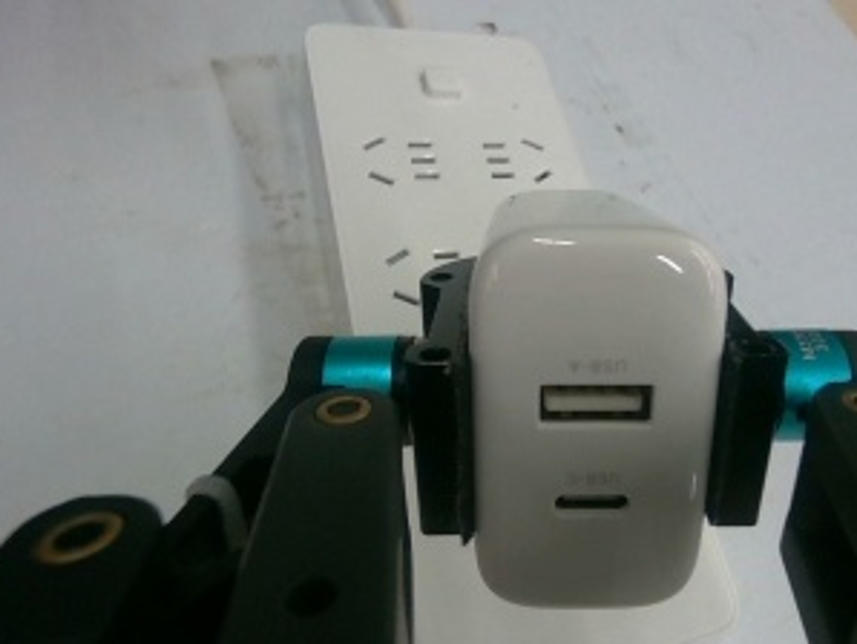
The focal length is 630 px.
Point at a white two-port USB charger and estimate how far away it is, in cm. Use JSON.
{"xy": [590, 418], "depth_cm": 8.3}
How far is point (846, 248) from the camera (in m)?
0.285
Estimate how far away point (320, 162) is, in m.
0.194
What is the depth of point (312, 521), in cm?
5.7
